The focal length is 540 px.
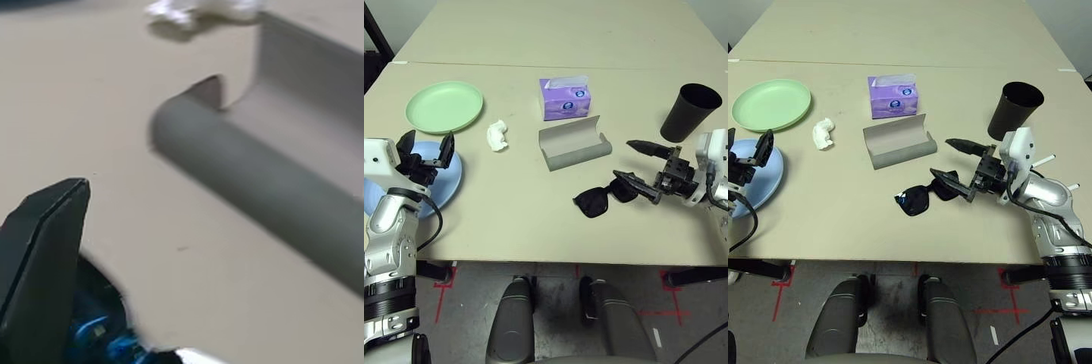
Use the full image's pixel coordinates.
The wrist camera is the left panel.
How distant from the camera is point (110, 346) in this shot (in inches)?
6.77

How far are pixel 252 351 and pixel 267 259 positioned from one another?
4.4 centimetres

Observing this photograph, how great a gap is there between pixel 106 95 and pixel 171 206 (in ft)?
0.312

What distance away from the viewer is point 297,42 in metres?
0.276

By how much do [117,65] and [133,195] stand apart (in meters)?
0.118

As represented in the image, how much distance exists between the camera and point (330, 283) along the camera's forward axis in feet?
0.713

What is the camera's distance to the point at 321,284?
216 mm

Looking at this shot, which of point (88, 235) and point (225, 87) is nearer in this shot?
point (88, 235)

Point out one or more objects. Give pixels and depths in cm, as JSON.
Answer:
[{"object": "sunglasses", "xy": [101, 326], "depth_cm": 17.5}]

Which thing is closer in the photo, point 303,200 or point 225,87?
point 303,200

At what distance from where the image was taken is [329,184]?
0.727ft

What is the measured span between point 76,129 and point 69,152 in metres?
0.020

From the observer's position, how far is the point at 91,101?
29.9 centimetres

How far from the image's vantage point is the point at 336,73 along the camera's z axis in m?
0.269

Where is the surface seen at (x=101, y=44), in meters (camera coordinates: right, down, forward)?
(-0.054, -0.091, 0.349)

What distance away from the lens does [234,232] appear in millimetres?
233

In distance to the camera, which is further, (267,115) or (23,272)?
(267,115)

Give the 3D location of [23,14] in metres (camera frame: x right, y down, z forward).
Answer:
(-0.113, -0.120, 0.373)
